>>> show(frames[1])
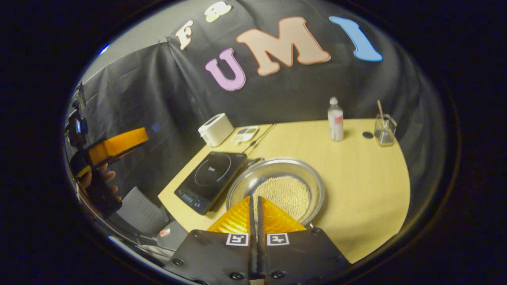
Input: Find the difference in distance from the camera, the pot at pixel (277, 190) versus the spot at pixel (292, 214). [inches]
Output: ~3.0 in
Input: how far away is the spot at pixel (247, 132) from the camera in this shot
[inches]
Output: ~29.6 in
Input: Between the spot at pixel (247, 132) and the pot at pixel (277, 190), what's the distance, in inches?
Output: ~19.3 in
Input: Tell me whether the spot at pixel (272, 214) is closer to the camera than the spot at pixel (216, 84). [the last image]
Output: Yes
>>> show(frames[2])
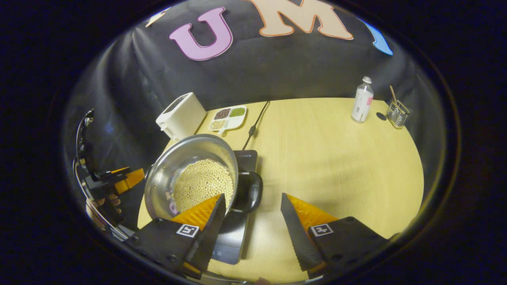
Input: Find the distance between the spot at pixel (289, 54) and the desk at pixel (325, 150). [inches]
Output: ~15.5 in
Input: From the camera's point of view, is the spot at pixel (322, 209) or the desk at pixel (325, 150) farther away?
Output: The desk at pixel (325, 150)
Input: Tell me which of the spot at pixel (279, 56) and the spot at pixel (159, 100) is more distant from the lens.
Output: The spot at pixel (159, 100)
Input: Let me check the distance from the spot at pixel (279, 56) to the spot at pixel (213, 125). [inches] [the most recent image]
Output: ~15.6 in
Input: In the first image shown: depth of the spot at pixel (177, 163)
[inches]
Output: ~36.6 in
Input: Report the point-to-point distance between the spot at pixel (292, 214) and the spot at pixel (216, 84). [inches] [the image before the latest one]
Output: ~33.9 in
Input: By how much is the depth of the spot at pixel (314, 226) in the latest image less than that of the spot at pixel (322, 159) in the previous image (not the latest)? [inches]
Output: 12.9 in
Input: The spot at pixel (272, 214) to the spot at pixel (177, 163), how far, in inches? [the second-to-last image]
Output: ~42.4 in
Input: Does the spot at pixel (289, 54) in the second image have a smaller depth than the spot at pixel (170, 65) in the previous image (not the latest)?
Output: Yes
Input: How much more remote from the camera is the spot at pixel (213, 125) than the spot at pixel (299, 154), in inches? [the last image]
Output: ~5.7 in
